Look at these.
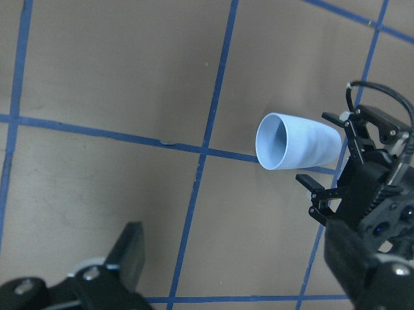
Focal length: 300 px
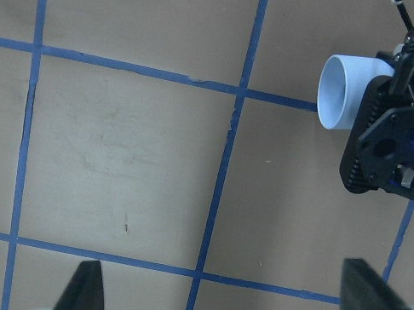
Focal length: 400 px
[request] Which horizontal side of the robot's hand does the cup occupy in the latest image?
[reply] right
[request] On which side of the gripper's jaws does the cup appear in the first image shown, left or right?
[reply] right
